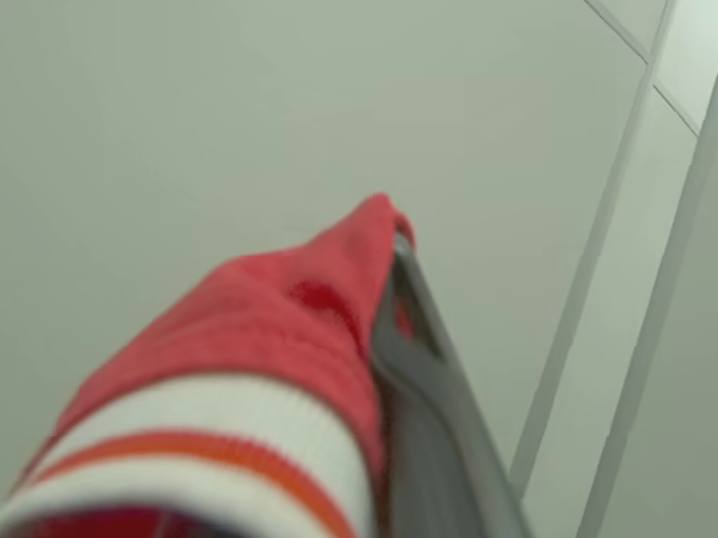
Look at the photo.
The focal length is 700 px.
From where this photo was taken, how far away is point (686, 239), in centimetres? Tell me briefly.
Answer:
Point (686, 239) has a depth from the camera of 102.2 centimetres.
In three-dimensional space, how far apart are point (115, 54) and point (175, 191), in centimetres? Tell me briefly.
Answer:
Between point (115, 54) and point (175, 191), the distance is 13.5 centimetres.
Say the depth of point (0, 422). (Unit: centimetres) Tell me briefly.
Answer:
Point (0, 422) appears at a camera distance of 59.2 centimetres.
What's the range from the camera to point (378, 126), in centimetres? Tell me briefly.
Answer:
The camera sees point (378, 126) at a depth of 78.6 centimetres.
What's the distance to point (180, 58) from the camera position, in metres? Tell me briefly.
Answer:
Looking through the camera, point (180, 58) is about 0.613 metres away.
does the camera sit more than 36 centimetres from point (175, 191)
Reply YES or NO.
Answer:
YES
